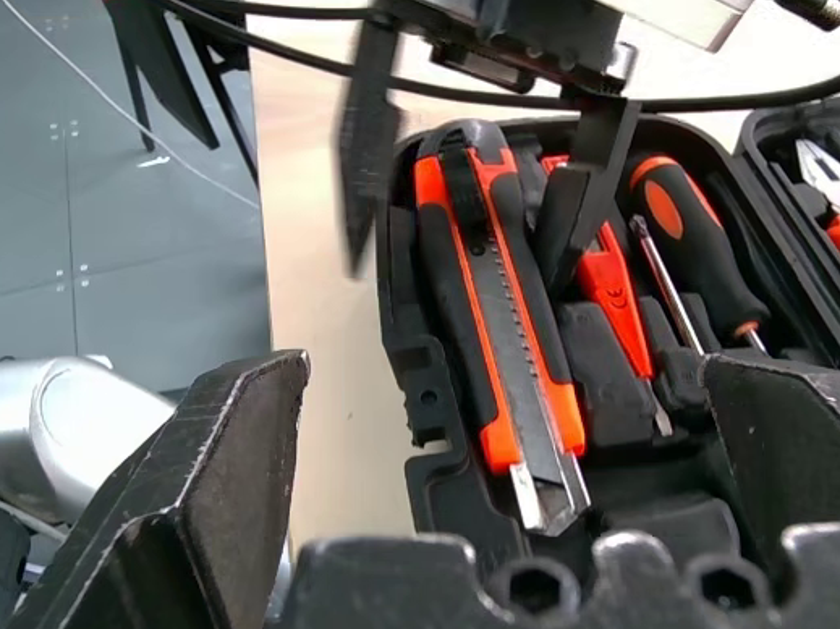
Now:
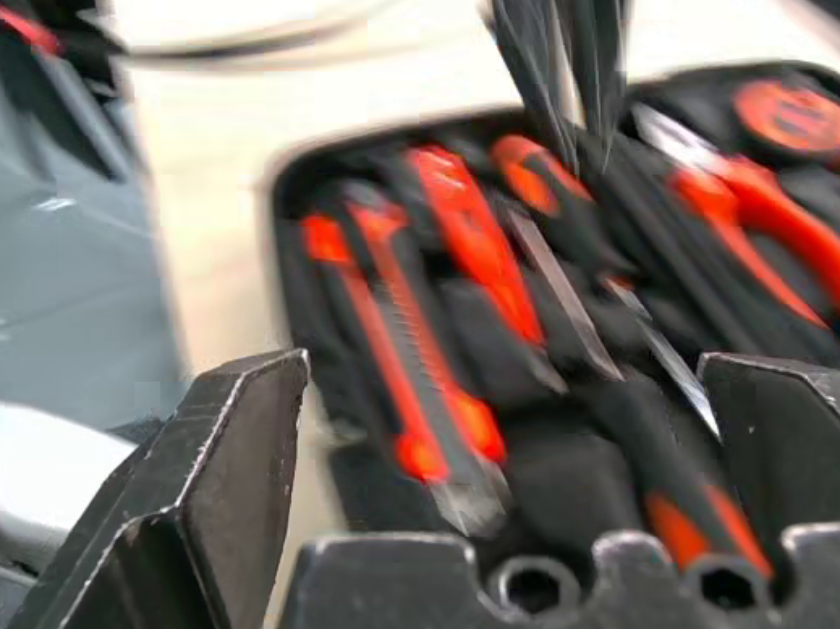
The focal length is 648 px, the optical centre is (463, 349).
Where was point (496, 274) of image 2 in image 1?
[611, 294]
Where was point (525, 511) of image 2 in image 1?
hidden
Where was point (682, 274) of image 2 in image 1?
[820, 322]
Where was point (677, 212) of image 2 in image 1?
[821, 253]
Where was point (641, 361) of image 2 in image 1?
hidden
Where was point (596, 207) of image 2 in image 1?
[727, 235]
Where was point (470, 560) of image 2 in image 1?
on the gripper
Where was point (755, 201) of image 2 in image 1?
out of view
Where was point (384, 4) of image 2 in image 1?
out of view
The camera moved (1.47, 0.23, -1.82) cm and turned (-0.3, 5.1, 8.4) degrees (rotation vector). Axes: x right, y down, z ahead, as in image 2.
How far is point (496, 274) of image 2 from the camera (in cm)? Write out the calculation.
Same point in image 1: (611, 294)
Lens distortion: small
Without the rotation = (611, 294) rotated by (0.3, -5.1, -8.4) degrees = (542, 275)
Disparity in x = 542 - 496 = 46 px
Pixels from centre = 542 - 463 = 79 px
Depth = (focal length × move right - pixels from centre × move ahead) / disparity = (648 × 1.47 - 79 × (-1.82)) / 46 = (952.56 - (-143.78)) / 46 = 1096.34 / 46 = 23.8 cm
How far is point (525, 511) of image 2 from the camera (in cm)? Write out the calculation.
Same point in image 1: hidden, so can't triangulate
Estimated depth ≈ 19.1 cm
